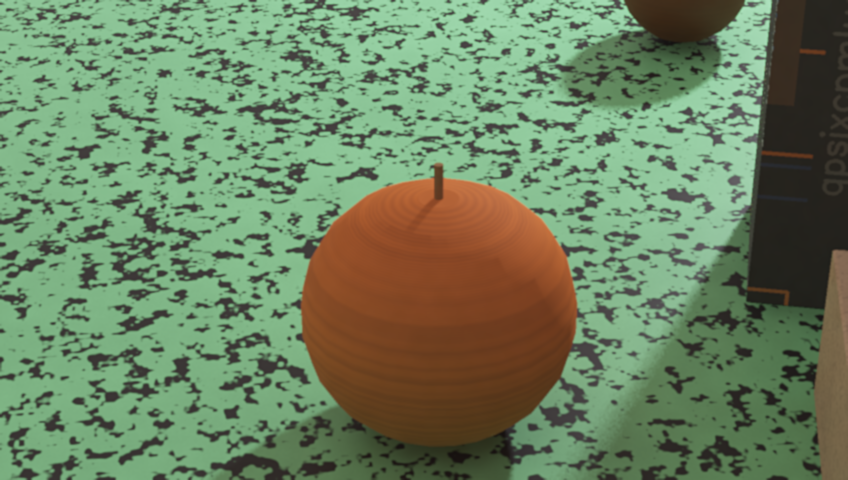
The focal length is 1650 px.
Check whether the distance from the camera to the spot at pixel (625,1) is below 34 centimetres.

No.

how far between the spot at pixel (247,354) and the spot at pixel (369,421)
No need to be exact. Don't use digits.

Seven centimetres.

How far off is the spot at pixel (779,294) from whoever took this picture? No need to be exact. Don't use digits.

Fifty-three centimetres.

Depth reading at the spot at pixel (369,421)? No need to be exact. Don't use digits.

Forty-five centimetres.

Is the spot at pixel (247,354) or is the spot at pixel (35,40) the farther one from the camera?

The spot at pixel (35,40).

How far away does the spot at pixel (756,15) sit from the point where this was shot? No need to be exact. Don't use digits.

Seventy-six centimetres.

